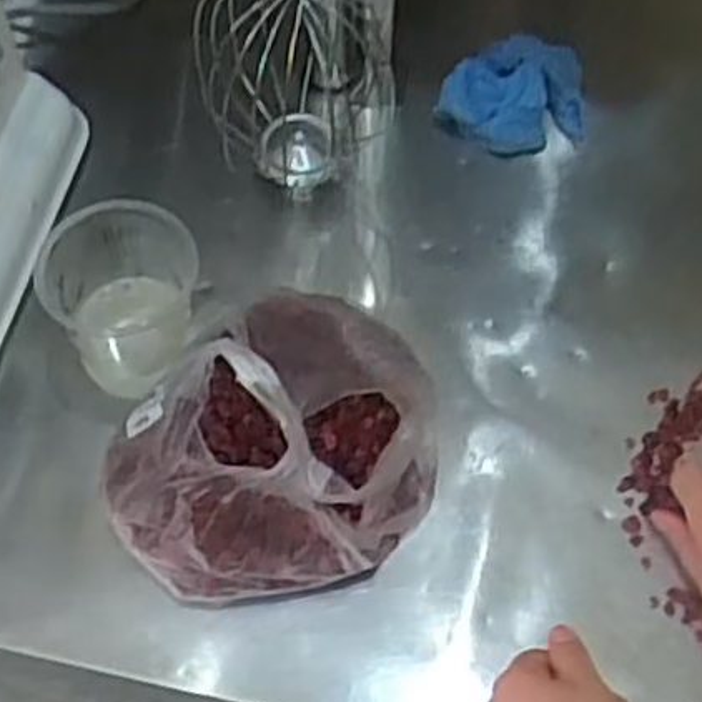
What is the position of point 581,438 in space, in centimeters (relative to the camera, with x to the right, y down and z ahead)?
(14.8, 5.6, 71.9)

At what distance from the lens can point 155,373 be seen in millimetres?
675

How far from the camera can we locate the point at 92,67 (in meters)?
0.91

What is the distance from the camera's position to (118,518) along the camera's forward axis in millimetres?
636

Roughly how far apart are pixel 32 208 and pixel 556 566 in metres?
0.42

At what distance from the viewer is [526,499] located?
694mm

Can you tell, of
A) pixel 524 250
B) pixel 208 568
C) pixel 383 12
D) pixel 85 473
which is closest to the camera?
pixel 208 568

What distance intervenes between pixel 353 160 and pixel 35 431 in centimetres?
29.2

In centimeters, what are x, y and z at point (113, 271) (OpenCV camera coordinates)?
(-14.9, -4.9, 70.0)

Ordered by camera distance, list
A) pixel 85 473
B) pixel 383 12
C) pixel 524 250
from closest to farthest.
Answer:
pixel 85 473 → pixel 524 250 → pixel 383 12

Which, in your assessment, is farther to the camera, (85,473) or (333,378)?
(85,473)

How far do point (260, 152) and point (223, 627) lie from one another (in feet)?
1.10

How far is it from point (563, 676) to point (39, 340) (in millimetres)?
406

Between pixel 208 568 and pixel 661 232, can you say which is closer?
pixel 208 568

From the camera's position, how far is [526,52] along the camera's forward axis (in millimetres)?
829

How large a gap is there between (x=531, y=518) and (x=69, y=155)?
1.345 feet

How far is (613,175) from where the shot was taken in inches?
32.17

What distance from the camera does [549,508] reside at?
0.69 metres

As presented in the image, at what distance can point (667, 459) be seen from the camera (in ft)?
2.32

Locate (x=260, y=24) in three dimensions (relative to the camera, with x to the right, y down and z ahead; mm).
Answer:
(-55, -196, 680)

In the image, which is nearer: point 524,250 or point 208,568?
point 208,568

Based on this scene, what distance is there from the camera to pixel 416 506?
0.67m

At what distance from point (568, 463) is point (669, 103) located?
0.30 metres
